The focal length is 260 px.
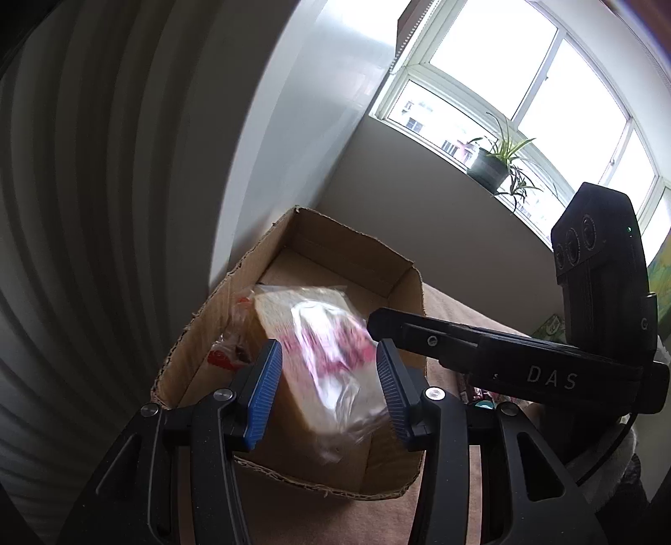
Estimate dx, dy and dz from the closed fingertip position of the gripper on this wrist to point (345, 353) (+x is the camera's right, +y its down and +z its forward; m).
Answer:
(0.009, 0.011, 0.026)

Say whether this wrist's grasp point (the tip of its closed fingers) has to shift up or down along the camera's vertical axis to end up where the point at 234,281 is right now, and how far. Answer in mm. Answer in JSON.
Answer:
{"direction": "up", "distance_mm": 34}

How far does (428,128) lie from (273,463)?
1.57 m

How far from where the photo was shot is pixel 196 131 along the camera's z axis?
10.5 cm

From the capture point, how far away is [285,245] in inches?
12.49

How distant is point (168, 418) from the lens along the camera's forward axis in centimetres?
6.2

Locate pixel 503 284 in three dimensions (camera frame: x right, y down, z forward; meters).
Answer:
(0.643, 0.017, 0.812)

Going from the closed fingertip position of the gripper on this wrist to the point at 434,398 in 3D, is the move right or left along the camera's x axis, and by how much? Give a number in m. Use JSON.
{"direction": "right", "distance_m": 0.033}

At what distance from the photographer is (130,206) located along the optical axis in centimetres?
14.4

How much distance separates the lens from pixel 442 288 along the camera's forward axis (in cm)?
87.6

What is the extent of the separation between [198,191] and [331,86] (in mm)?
189

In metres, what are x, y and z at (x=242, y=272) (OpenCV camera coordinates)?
(-0.072, -0.006, 0.201)

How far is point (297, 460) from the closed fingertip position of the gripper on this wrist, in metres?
0.10

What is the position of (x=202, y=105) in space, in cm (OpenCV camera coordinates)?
(-6.4, -8.7, 9.6)

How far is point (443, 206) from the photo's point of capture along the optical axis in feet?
2.35

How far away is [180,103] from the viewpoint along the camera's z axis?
97mm

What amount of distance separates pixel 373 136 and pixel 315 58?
0.58 meters

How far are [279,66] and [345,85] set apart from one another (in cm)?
22.3

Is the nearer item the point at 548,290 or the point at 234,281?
the point at 234,281

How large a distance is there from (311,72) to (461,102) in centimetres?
141.7

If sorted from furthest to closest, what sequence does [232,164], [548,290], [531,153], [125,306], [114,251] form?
[531,153]
[548,290]
[125,306]
[114,251]
[232,164]

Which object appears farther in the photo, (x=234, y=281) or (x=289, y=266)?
(x=289, y=266)

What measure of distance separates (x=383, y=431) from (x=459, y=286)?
0.80 metres

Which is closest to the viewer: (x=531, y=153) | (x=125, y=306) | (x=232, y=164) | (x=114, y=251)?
(x=232, y=164)

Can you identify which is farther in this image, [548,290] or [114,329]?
[548,290]

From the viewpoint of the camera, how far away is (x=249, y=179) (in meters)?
0.17

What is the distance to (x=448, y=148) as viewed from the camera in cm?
123.8
